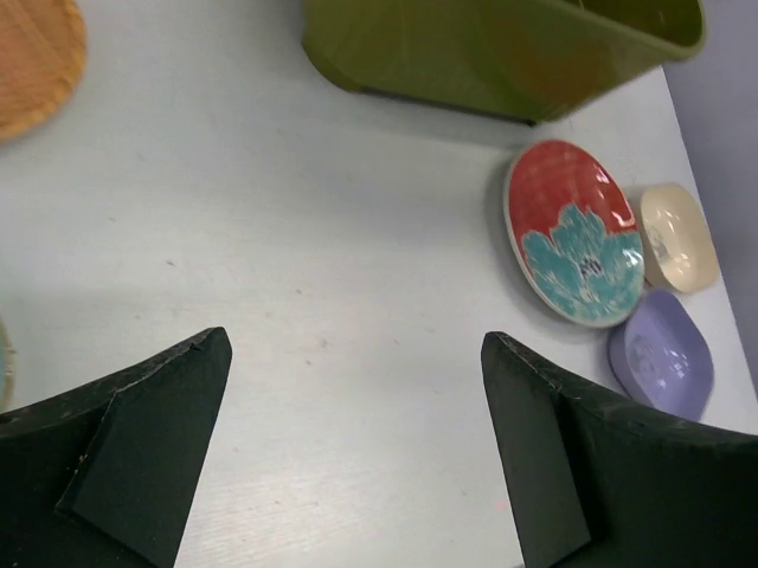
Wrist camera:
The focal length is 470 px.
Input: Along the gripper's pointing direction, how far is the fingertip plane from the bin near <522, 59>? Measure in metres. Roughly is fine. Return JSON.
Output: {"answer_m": 0.32}
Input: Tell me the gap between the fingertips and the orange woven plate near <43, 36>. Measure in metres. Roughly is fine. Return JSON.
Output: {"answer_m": 0.32}
